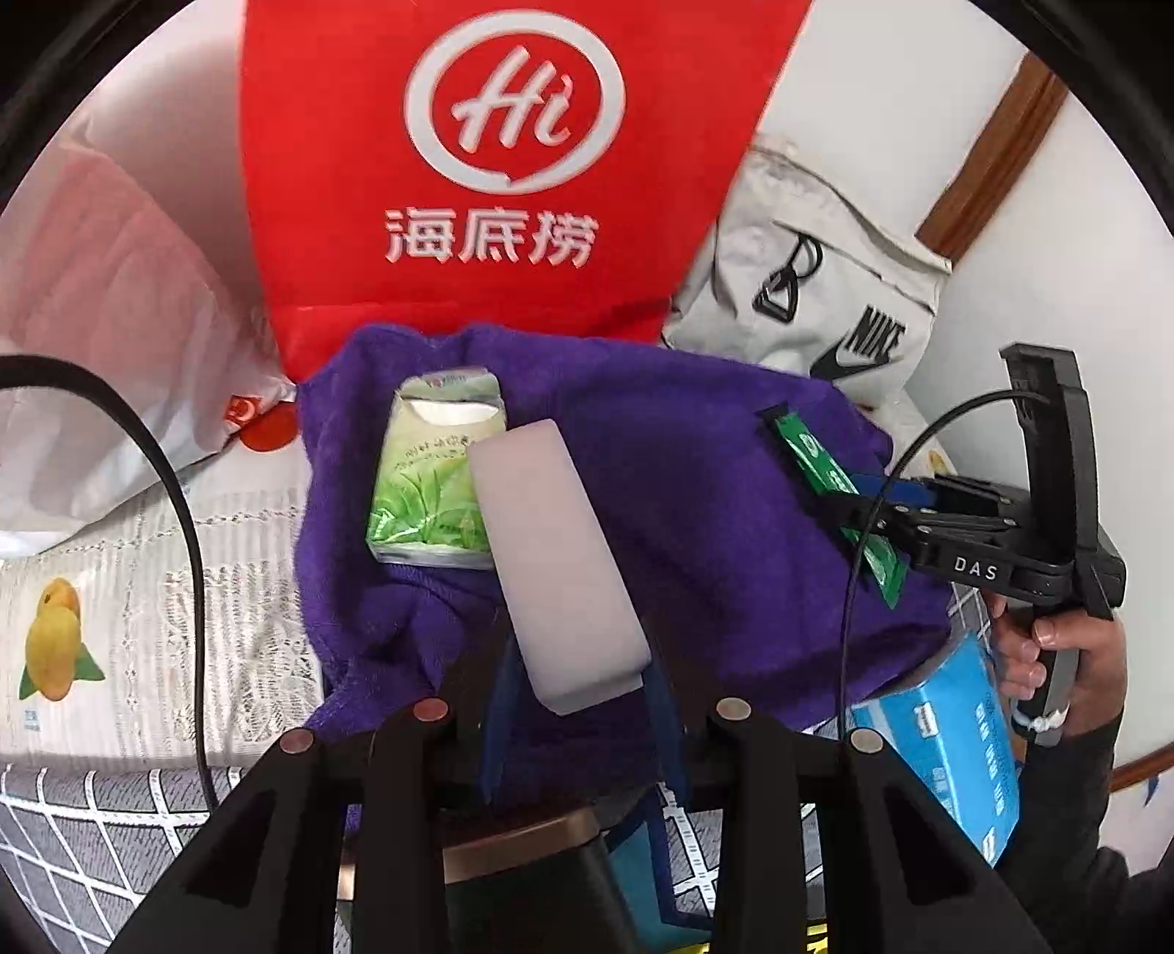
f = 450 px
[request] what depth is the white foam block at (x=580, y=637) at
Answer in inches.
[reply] 4.0 inches
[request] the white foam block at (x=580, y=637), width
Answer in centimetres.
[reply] 2.8 centimetres
